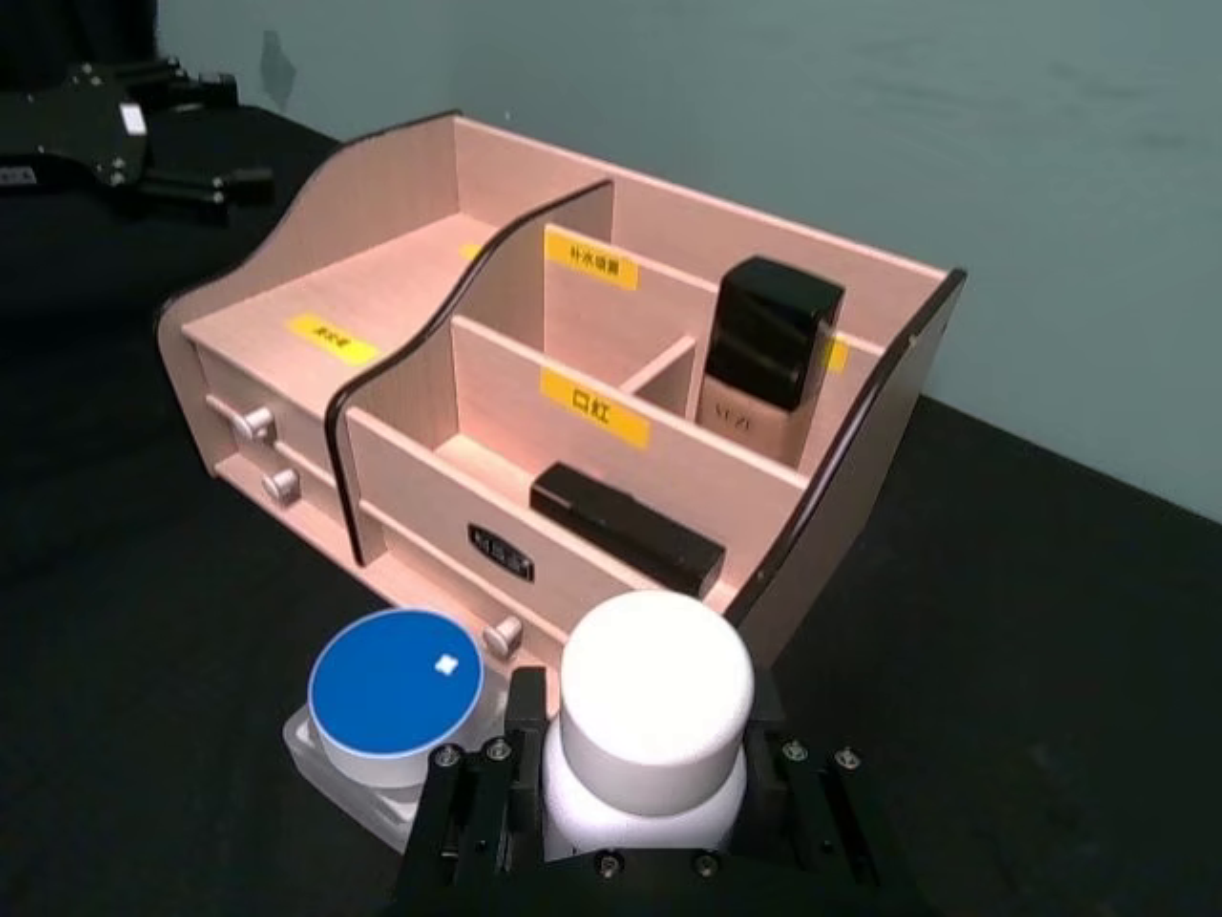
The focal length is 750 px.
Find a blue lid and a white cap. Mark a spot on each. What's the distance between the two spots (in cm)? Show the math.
Blue lid: pixel (396, 679), depth ≈ 23.4 cm
White cap: pixel (655, 673), depth ≈ 13.2 cm
Difference across the image ≈ 8.1 cm
Depth difference = 23.4 − 13.2 = 10.2 cm
Total distance = √(difference across the image² + depth difference²) = √(8.1² + 10.2²) = 13.0 cm
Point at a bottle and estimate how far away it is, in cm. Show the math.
Position in the image: (774, 323)
Edge pixels: (711, 345), (824, 373)
Apparent size = √((824 − 711)² + (373 − 345)²) = 116 px
Actual size ≈ 4.1 cm
Depth = focal length × actual size / apparent size = 750 × 4.1 / 116 = 26.5 cm
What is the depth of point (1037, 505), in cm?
39.4
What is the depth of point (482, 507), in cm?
25.2
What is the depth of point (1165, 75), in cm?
33.7
